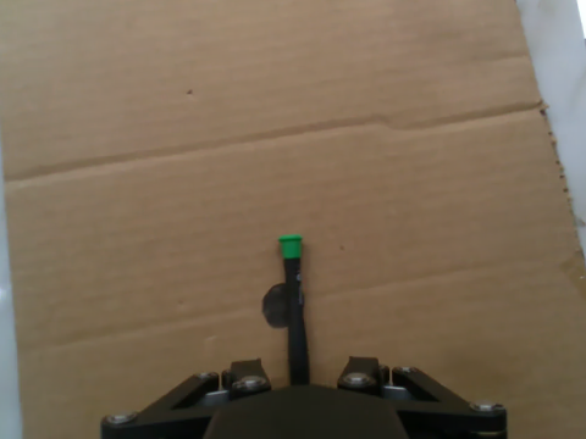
How far does the surface at <542, 284> sit from the surface at <453, 140>? Measure in inches. A rough figure will do. Return JSON. Answer: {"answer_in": 3}
camera to the surface at <435, 298> distance pls
Measure in inches. A rough figure will do. Return JSON. Answer: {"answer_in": 11}
How much distance separates the camera from the surface at <270, 64>? Measure in inches. A rough figure will do. Return JSON. Answer: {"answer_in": 12}
Tell me the distance from the camera to the surface at <453, 140>. Measure in inches. A rough figure will do. Return JSON. Answer: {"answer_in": 11}
I need the actual distance from the surface at <331, 296> to the surface at <270, 64>, not the on-screen one. Measure in inches. A rough figure will do. Return JSON. Answer: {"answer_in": 5}
Estimate how far from the lens the surface at <206, 43> is. Measure in inches. A rough figure will do. Return JSON. Answer: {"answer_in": 12}
How far off is the surface at <331, 296> from whoever took this picture? Measure in inches. A rough figure will do. Return JSON. Answer: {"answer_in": 11}
I'm wondering how far the surface at <344, 34> is from the surface at <435, 298>. Measure in inches. A rough figure will do. Return JSON. Answer: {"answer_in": 6}
